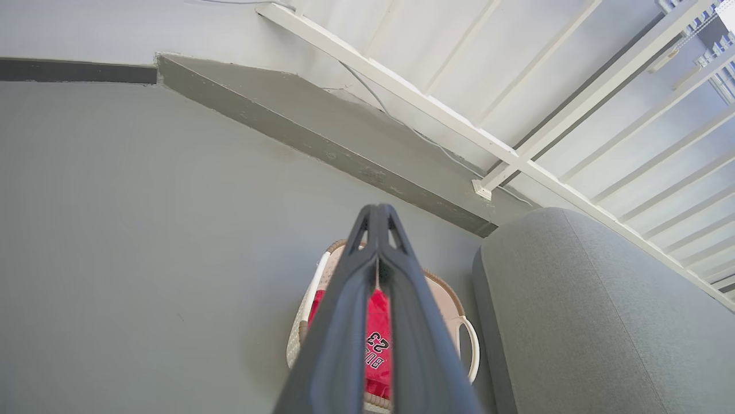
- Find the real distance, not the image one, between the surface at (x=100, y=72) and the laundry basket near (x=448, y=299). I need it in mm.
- ~849 millimeters
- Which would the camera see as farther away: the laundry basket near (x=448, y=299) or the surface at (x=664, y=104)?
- the surface at (x=664, y=104)
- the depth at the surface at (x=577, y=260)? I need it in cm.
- ~51.6 centimeters
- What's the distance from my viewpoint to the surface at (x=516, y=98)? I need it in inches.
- ~38.5 inches
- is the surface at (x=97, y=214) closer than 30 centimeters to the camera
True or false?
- false
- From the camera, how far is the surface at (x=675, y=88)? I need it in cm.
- ~80.0 centimeters
